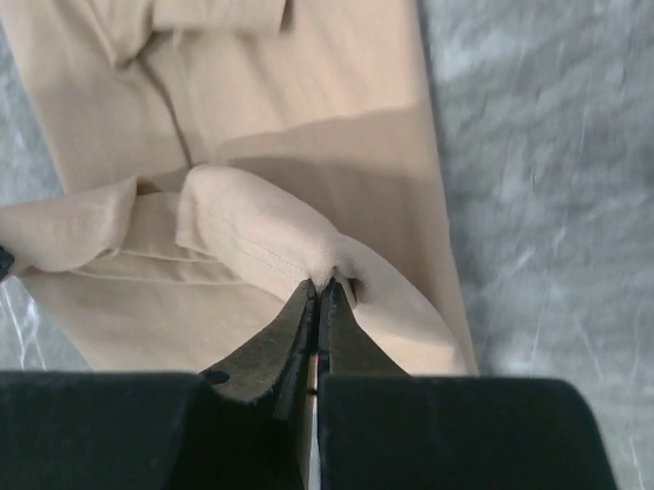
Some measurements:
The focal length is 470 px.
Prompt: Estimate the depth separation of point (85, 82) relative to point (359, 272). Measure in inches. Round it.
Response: 4 inches

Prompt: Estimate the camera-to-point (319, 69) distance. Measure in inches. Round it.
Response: 8 inches

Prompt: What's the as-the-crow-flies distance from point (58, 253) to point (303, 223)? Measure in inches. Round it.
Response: 5 inches

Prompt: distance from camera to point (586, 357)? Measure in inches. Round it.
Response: 8 inches

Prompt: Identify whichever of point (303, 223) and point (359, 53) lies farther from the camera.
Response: point (359, 53)

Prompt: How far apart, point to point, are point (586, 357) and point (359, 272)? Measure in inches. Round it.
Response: 5 inches

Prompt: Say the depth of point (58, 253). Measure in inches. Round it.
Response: 9 inches

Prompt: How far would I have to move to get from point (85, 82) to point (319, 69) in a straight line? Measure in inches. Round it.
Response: 5 inches

